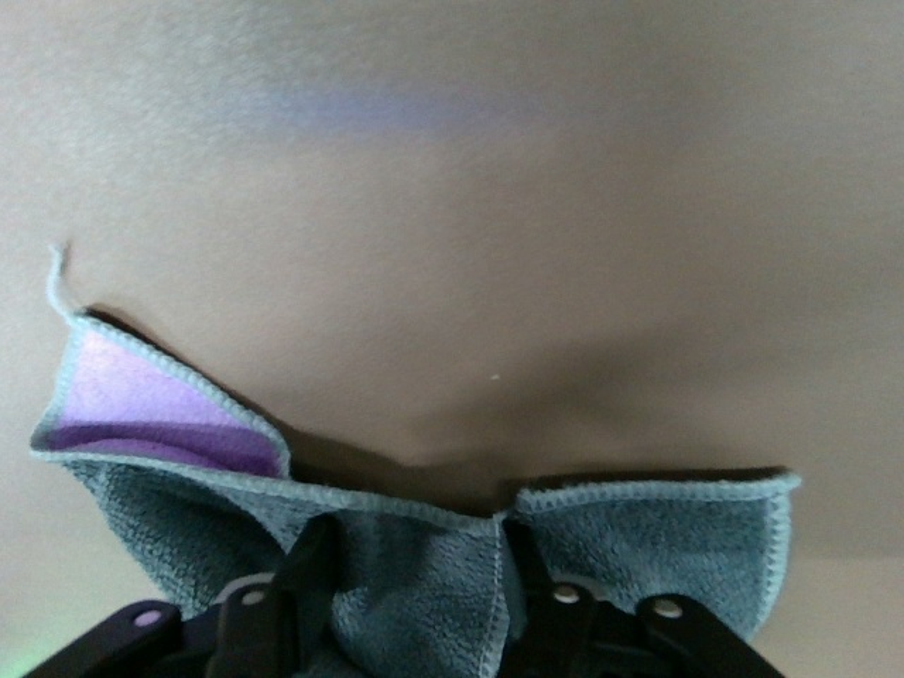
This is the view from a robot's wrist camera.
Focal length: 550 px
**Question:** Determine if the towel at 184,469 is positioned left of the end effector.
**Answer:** Yep

